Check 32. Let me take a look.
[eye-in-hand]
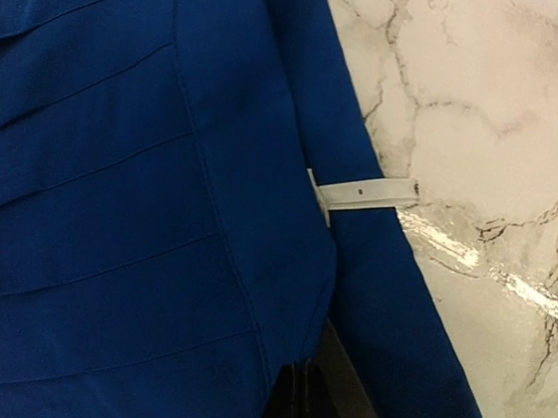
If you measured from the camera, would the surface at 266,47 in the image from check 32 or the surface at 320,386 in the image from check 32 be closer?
the surface at 320,386 in the image from check 32

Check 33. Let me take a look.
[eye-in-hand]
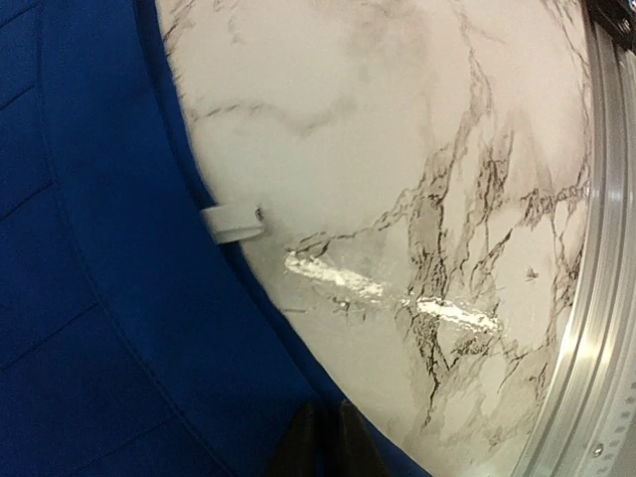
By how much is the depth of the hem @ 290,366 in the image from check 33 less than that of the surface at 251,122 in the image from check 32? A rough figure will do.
3 cm

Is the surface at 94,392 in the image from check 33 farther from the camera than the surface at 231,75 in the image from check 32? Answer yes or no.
no

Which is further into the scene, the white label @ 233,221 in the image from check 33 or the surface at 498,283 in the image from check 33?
the surface at 498,283 in the image from check 33

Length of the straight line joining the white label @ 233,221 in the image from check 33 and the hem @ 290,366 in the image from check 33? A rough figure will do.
5 cm

